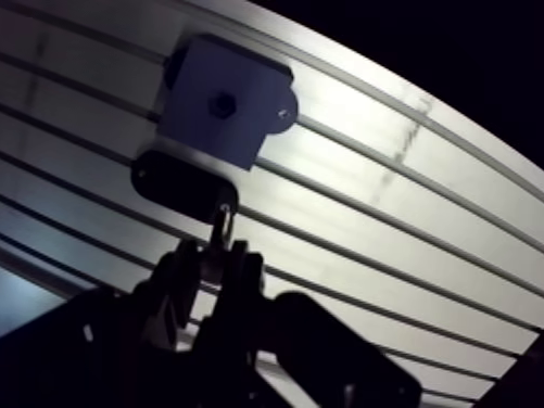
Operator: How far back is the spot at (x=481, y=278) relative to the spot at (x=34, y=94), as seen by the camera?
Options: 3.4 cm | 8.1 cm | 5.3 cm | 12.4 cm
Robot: 8.1 cm
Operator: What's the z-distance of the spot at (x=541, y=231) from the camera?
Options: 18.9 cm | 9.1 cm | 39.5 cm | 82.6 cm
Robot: 39.5 cm
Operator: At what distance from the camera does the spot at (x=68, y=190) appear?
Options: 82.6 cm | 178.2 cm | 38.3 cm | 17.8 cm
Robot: 38.3 cm
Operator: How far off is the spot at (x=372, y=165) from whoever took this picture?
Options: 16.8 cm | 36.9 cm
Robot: 36.9 cm
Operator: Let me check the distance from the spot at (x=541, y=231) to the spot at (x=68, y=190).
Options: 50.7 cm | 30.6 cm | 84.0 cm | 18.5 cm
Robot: 50.7 cm
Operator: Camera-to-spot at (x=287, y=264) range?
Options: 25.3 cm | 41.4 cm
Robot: 41.4 cm
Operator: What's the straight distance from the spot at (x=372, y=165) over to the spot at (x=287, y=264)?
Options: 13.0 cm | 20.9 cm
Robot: 13.0 cm
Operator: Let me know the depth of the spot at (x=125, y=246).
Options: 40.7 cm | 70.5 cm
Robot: 40.7 cm
